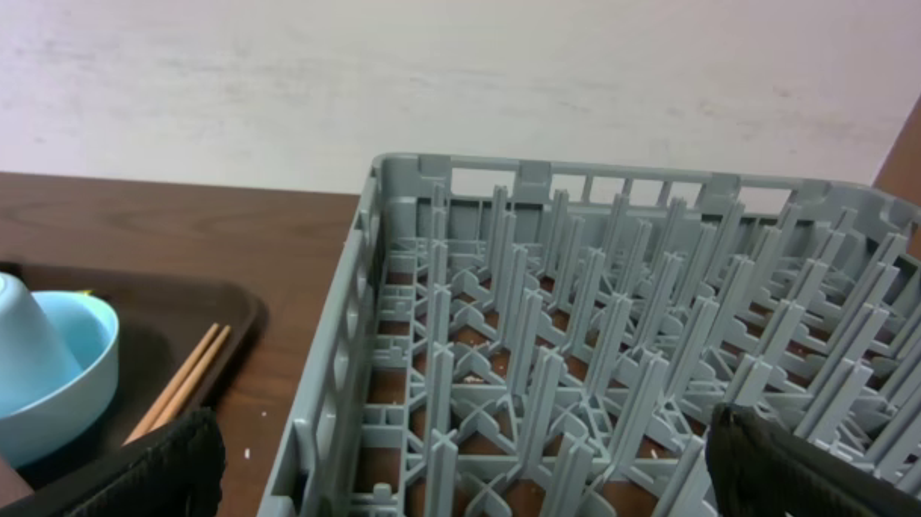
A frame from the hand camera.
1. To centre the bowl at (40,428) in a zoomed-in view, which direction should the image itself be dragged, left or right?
right
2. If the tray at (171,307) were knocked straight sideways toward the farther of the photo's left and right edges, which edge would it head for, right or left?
right
